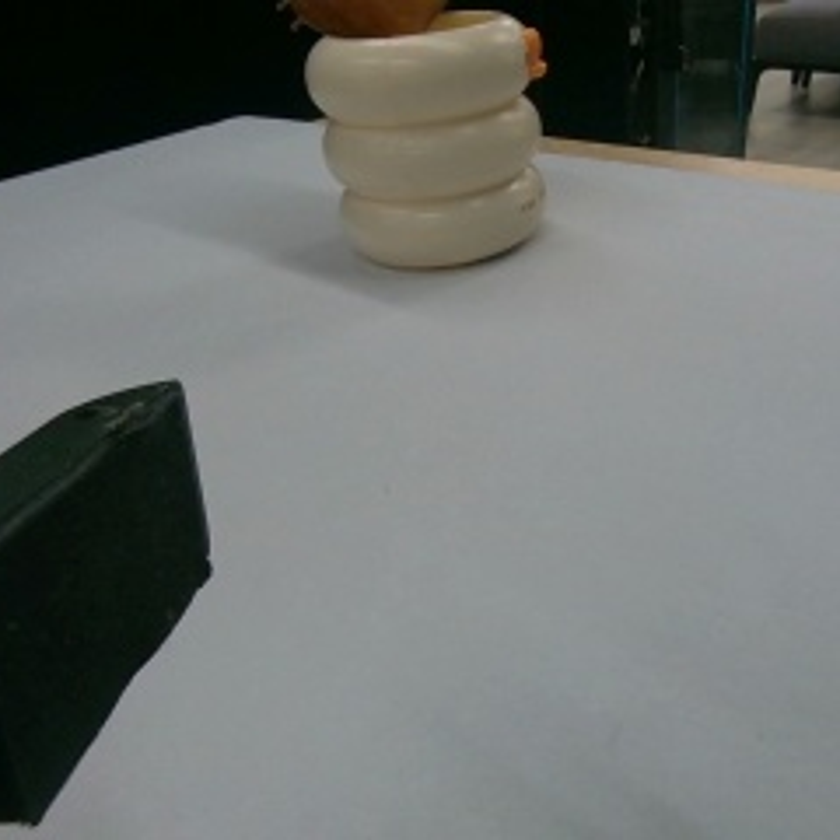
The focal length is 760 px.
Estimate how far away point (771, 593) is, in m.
0.18
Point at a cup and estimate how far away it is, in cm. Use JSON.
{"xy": [435, 138], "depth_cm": 32.7}
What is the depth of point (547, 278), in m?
0.34
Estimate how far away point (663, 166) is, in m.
0.52
